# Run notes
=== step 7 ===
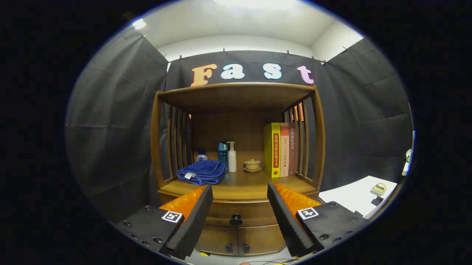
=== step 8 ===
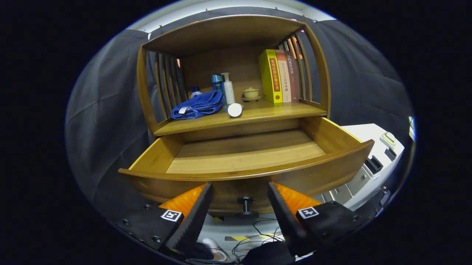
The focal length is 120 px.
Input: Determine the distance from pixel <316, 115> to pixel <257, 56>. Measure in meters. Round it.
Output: 0.50 m
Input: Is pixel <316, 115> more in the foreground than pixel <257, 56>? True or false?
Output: True
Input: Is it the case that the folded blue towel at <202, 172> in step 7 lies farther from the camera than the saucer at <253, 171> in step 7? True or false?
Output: False
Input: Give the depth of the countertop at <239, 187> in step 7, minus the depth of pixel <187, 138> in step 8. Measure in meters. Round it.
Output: -0.09 m
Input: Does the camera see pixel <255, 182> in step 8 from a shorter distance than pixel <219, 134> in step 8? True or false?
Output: True
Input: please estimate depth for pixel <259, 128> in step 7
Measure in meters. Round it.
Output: 0.71 m
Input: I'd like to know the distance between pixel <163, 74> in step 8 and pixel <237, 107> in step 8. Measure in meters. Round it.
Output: 0.38 m
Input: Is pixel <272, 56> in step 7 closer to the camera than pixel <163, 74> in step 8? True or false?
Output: False
